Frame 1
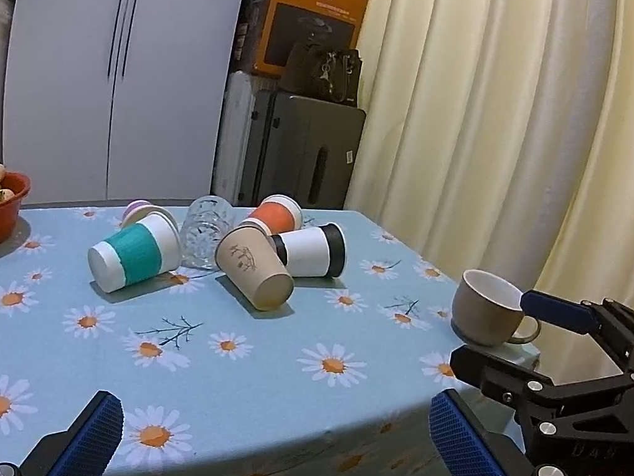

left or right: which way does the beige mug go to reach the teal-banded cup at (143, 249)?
left
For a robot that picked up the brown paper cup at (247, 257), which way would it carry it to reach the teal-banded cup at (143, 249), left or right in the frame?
left
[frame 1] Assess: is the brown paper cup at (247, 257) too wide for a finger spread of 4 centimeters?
yes
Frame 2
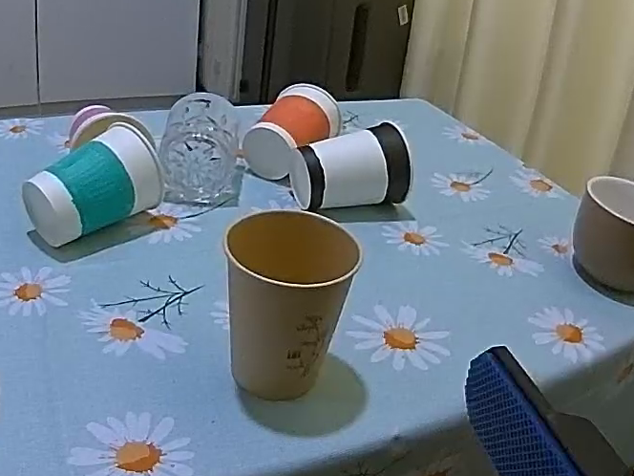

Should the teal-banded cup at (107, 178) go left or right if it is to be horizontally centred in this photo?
right
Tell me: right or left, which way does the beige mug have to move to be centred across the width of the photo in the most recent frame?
left
